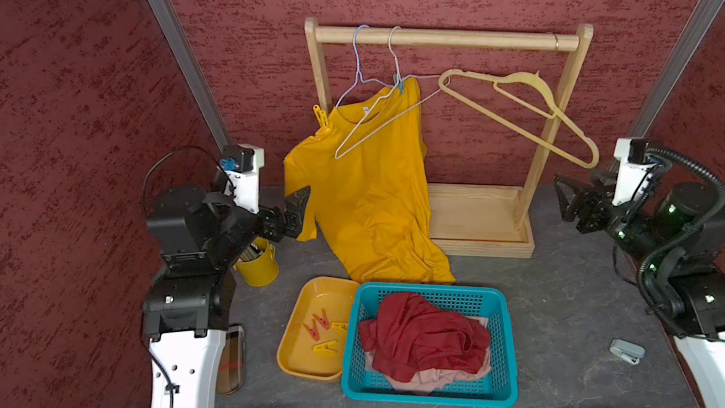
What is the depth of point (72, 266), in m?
0.62
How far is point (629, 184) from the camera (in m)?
0.56
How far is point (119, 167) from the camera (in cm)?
72.1
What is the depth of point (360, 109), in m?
0.81
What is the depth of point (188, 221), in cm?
41.7
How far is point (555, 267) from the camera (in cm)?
104.1
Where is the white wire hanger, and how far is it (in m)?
(337, 156), 0.781 m
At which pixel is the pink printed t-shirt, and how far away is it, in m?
(431, 380), 0.803 m
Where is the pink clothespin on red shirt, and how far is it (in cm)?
(324, 321), 92.4 cm
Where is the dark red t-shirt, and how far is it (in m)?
(409, 338), 0.765 m
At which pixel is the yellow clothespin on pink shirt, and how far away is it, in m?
(324, 346), 0.885 m
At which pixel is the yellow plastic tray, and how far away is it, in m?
(312, 346), 0.881 m
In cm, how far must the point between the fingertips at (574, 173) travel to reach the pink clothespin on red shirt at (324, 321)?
65.8
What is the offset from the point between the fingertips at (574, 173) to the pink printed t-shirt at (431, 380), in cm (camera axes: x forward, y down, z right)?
19.3, 42.0, -22.2
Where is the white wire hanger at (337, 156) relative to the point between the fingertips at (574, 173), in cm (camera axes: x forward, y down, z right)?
17.1, -5.8, -42.0
